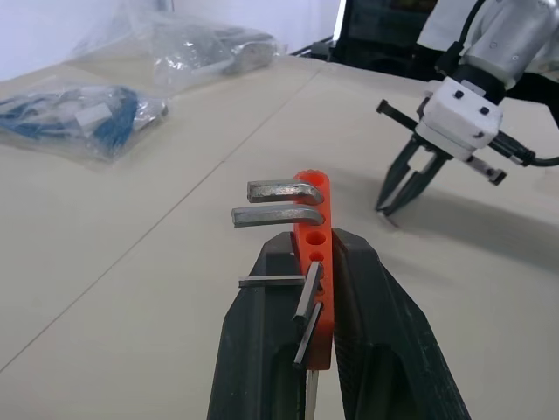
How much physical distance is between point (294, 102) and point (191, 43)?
199 mm

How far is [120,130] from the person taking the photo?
1.268 ft

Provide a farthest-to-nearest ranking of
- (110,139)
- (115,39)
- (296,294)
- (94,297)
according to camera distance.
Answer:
1. (115,39)
2. (110,139)
3. (94,297)
4. (296,294)

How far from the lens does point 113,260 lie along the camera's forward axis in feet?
0.882

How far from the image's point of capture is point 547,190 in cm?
38.1

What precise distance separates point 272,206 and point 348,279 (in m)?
0.023

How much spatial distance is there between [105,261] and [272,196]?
0.773 feet

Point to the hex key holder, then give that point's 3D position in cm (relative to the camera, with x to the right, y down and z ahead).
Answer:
(313, 227), at (0.8, 0.4, 8.1)

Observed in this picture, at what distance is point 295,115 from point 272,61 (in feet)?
0.844

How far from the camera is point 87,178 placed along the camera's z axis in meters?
0.349

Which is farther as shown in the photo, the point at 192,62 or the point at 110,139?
the point at 192,62

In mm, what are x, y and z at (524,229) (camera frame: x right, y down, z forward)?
(234, 17, 326)

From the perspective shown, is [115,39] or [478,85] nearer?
[478,85]

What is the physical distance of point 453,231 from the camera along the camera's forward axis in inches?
12.40

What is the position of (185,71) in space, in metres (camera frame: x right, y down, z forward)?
(-0.151, -0.226, 0.549)

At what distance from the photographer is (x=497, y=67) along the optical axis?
25.2 cm

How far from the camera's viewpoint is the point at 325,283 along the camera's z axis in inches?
2.90

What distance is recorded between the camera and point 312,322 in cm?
6.5
